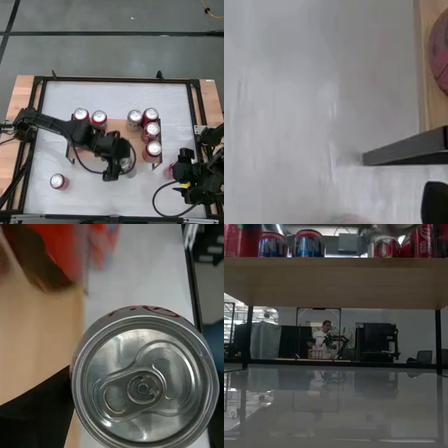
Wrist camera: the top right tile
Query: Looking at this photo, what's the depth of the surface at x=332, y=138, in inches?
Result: The depth of the surface at x=332, y=138 is 14.2 in.
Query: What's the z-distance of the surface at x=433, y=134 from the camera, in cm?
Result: The distance between the lens and the surface at x=433, y=134 is 20.9 cm.
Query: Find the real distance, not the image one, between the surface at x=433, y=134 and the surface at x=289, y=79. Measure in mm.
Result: Measured in 3D, the distance from the surface at x=433, y=134 to the surface at x=289, y=79 is 183 mm.
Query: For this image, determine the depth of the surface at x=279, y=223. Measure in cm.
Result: The camera is separated from the surface at x=279, y=223 by 34.2 cm.
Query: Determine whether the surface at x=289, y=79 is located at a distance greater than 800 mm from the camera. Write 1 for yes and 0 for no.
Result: 0
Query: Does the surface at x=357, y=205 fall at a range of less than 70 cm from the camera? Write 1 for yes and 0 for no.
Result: 1
